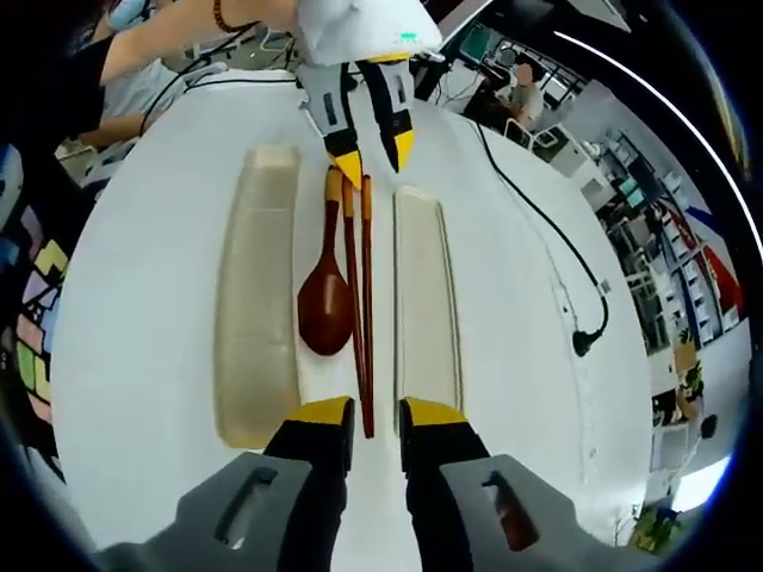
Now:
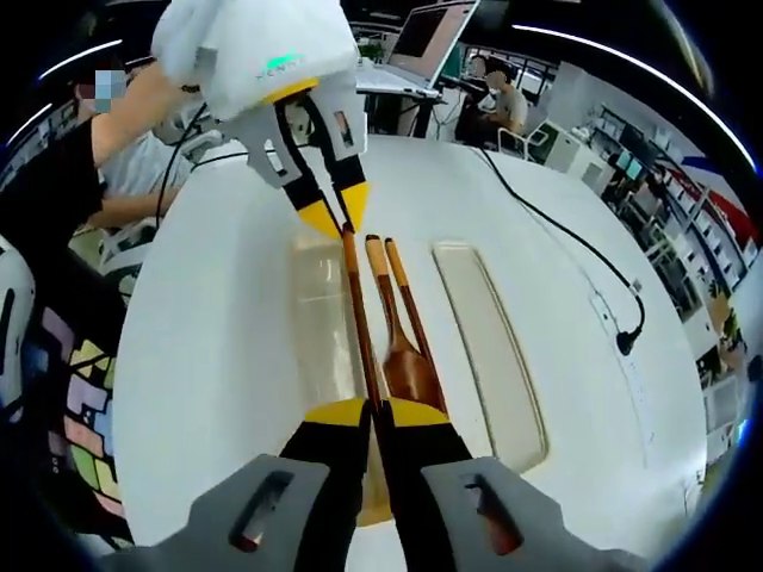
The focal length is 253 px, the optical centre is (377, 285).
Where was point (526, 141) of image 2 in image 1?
[533, 137]
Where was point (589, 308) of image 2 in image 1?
[550, 296]
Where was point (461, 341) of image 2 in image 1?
[396, 281]
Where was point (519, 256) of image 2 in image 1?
[484, 222]
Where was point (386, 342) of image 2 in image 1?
[315, 263]
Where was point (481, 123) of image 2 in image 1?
[490, 108]
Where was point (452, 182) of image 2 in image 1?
[435, 141]
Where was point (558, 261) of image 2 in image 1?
[527, 240]
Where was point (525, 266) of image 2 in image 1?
[488, 232]
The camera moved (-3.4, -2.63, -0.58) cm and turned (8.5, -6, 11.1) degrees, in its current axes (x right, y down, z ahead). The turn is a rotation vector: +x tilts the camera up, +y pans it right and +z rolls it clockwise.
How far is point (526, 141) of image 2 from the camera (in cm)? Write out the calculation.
Same point in image 1: (533, 137)
Lens distortion: too large to triangulate
Depth by eye ≈ 155.8 cm
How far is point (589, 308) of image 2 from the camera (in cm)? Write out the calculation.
Same point in image 1: (550, 296)
Lens distortion: too large to triangulate
Depth by eye ≈ 25.6 cm
